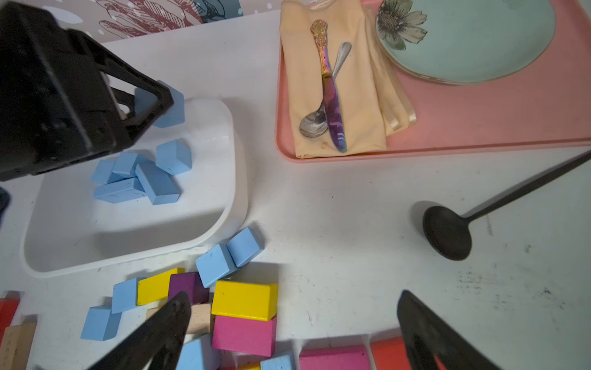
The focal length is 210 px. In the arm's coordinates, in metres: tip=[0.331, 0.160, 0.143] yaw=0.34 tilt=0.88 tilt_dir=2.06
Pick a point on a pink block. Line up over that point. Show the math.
Pink block: pixel (343, 357)
Going straight down, the gripper lands at: (316, 288)
Offset right in the picture ~ 0.024 m
Offset up in the picture ~ -0.050 m
Picture right, in the arm's axes = (cos(yaw), sin(yaw)) = (cos(0.34), sin(0.34)) = (0.943, 0.333)
Picture up, in the arm's axes = (-sin(yaw), cos(yaw)) = (-0.333, 0.943)
Move = offset right * picture right + offset up * picture up = 0.024 * (0.943, 0.333) + (-0.050) * (-0.333, 0.943) = (0.039, -0.039) m
Target = tip + move = (0.331, 0.160) + (0.039, -0.039) = (0.370, 0.121) m
Length of the move = sqrt(0.039**2 + (-0.039)**2) = 0.055 m
Lined up before the move (within 0.02 m)? 0.055 >= 0.02, so no
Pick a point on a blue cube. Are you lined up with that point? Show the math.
Blue cube: pixel (216, 266)
Going straight down, the gripper lands at: (316, 288)
Offset right in the picture ~ -0.098 m
Offset up in the picture ~ 0.019 m
Picture right, in the arm's axes = (cos(yaw), sin(yaw)) = (cos(0.34), sin(0.34)) = (0.943, 0.333)
Picture up, in the arm's axes = (-sin(yaw), cos(yaw)) = (-0.333, 0.943)
Move = offset right * picture right + offset up * picture up = -0.098 * (0.943, 0.333) + 0.019 * (-0.333, 0.943) = (-0.099, -0.015) m
Target = tip + move = (0.331, 0.160) + (-0.099, -0.015) = (0.232, 0.145) m
Length of the move = sqrt((-0.099)**2 + (-0.015)**2) = 0.100 m
Lined up (within 0.02 m)? 0.100 >= 0.02, so no
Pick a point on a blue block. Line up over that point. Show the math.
Blue block: pixel (101, 324)
Going straight down, the gripper lands at: (316, 288)
Offset right in the picture ~ -0.234 m
Offset up in the picture ~ -0.036 m
Picture right, in the arm's axes = (cos(yaw), sin(yaw)) = (cos(0.34), sin(0.34)) = (0.943, 0.333)
Picture up, in the arm's axes = (-sin(yaw), cos(yaw)) = (-0.333, 0.943)
Move = offset right * picture right + offset up * picture up = -0.234 * (0.943, 0.333) + (-0.036) * (-0.333, 0.943) = (-0.209, -0.112) m
Target = tip + move = (0.331, 0.160) + (-0.209, -0.112) = (0.122, 0.048) m
Length of the move = sqrt((-0.209)**2 + (-0.112)**2) = 0.237 m
Lined up before the move (within 0.02 m)? 0.237 >= 0.02, so no
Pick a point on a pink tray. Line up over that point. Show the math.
Pink tray: pixel (530, 109)
Going straight down, the gripper lands at: (316, 288)
Offset right in the picture ~ 0.248 m
Offset up in the picture ~ 0.173 m
Picture right, in the arm's axes = (cos(yaw), sin(yaw)) = (cos(0.34), sin(0.34)) = (0.943, 0.333)
Picture up, in the arm's axes = (-sin(yaw), cos(yaw)) = (-0.333, 0.943)
Move = offset right * picture right + offset up * picture up = 0.248 * (0.943, 0.333) + 0.173 * (-0.333, 0.943) = (0.176, 0.246) m
Target = tip + move = (0.331, 0.160) + (0.176, 0.246) = (0.507, 0.406) m
Length of the move = sqrt(0.176**2 + 0.246**2) = 0.302 m
Lined up before the move (within 0.02 m)? 0.302 >= 0.02, so no
